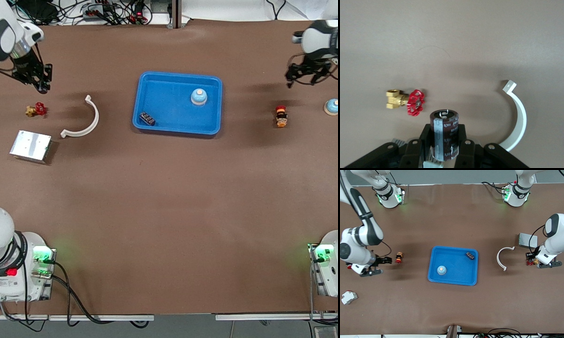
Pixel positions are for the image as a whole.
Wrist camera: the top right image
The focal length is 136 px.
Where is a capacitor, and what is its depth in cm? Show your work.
Pixel: (445, 135)
Edge pixels: (444, 109), (444, 161)
Size in the image = 161 - 109 = 52 px
Real size ≈ 5.1 cm
Depth = focal length * real size / size in the image = 136 * 5.1 / 52 = 13.3 cm
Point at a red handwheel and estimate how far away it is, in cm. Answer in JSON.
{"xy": [413, 100], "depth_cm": 24.8}
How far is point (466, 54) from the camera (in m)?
0.27
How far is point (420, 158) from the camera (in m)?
0.10
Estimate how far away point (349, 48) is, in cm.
26.6
